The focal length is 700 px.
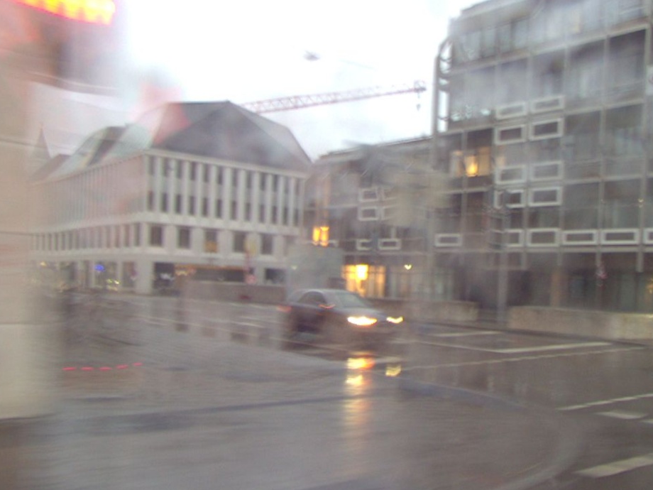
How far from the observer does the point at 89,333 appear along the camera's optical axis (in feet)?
58.1

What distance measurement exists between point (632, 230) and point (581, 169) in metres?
4.99

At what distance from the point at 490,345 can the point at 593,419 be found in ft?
31.2

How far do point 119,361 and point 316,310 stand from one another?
24.6 feet

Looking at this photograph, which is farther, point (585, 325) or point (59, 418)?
point (585, 325)

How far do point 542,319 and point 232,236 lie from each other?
52648 mm

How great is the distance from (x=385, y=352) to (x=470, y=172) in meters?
35.6

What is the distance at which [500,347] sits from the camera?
17.9 metres

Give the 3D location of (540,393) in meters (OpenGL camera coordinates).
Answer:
(3.32, -2.21, -10.78)

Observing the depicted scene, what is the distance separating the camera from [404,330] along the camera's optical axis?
2268cm

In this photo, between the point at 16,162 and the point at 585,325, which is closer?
the point at 16,162

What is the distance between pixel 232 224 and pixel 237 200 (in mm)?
2514

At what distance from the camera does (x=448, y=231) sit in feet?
163

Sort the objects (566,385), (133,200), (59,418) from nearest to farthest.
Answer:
(59,418), (566,385), (133,200)

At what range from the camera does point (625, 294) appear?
2333 inches

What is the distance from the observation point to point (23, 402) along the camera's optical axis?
732 cm

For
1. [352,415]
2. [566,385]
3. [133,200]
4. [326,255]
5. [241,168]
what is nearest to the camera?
[352,415]

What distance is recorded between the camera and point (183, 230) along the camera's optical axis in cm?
6988

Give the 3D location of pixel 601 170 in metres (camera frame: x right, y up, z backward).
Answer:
(16.94, 4.42, -43.83)

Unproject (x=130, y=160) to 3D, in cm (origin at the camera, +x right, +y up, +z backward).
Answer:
(-1932, 786, -7033)

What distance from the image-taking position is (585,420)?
8.67m

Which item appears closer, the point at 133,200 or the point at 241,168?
the point at 133,200

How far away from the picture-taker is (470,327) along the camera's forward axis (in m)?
24.1
